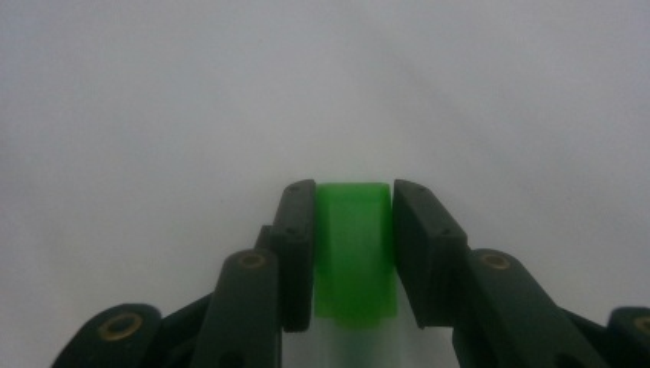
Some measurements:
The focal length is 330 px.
camera to pixel (178, 189) distance pls
(in centimetres) Answer: 12
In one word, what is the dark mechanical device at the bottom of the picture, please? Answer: Gripper
Camera-to-pixel (627, 262) range, in centimetres? Answer: 11
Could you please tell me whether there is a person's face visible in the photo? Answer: No, there is no person's face visible in the photo.
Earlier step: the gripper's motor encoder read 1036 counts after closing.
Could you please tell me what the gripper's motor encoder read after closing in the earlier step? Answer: The gripper's motor encoder read 1036 counts after closing.
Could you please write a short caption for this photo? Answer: A robot gripper holds a bright green object above a plain pale surface.
Which is further into the scene, pixel (141, 209) or the bright green plastic block at (353, 246)? Answer: pixel (141, 209)
